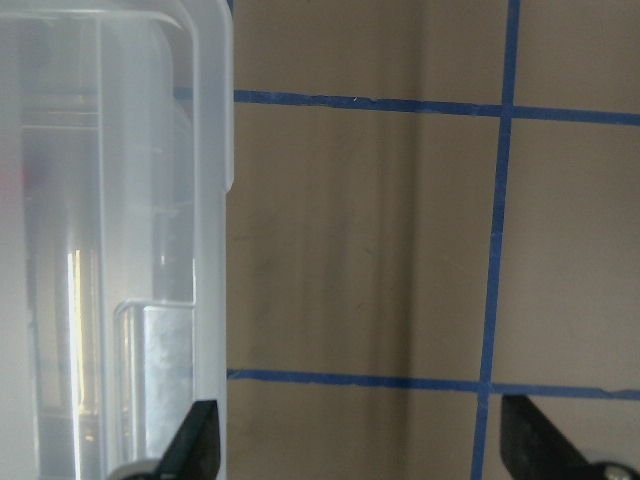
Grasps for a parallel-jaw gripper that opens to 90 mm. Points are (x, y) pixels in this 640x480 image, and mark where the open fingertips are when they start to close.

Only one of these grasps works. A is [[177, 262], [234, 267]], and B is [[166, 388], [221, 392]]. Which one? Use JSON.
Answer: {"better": "A", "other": "off_balance"}

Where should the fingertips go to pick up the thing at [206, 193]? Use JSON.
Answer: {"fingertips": [[164, 224], [251, 209]]}

